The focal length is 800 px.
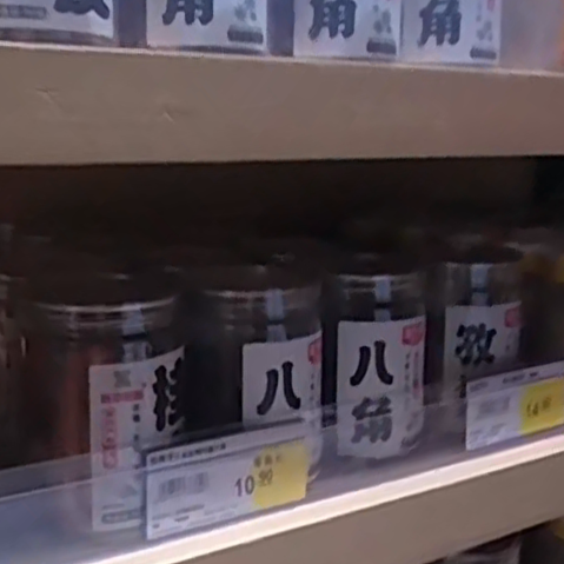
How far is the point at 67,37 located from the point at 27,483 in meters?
0.171

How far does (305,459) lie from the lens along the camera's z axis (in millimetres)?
380

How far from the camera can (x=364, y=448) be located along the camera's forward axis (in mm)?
413

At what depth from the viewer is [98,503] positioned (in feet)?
1.087

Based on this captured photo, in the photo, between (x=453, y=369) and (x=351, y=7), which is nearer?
(x=351, y=7)

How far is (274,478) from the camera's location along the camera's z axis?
0.370m

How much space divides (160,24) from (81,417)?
0.537 ft

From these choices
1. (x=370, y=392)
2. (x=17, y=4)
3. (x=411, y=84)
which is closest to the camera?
(x=17, y=4)

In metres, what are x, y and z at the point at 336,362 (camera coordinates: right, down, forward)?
(0.027, 0.040, 0.406)

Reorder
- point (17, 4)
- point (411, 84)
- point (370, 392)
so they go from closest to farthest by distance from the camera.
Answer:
point (17, 4), point (411, 84), point (370, 392)

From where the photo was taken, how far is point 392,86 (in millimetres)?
336

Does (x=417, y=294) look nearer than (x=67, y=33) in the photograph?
No

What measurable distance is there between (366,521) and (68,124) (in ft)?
0.743

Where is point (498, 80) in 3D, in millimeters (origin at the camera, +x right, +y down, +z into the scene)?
(98, -91, 361)

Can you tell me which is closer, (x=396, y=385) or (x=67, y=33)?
(x=67, y=33)

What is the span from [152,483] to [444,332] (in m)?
0.193

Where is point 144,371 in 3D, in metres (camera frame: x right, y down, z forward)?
(-0.057, 0.037, 0.332)

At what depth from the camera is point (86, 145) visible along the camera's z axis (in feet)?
0.894

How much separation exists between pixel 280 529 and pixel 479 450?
13.1 cm

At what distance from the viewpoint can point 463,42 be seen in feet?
1.298

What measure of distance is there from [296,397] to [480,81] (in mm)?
165

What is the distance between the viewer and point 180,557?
0.346 meters

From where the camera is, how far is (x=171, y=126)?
0.292m
